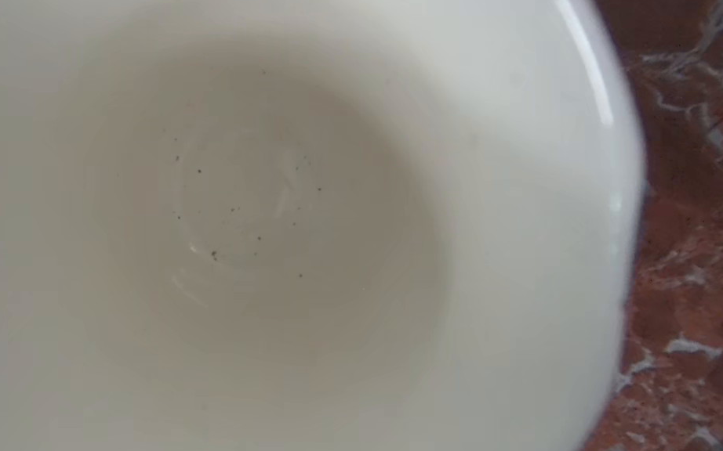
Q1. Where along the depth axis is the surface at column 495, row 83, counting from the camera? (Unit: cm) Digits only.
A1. 6.3

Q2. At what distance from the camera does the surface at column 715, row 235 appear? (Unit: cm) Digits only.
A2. 22.2

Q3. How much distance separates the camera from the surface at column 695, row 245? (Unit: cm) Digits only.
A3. 22.2

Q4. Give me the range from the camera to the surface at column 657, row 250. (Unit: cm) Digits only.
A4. 22.3

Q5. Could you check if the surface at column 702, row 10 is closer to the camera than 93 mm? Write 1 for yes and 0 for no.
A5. 0

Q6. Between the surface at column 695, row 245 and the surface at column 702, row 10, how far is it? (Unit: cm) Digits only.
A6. 7.9

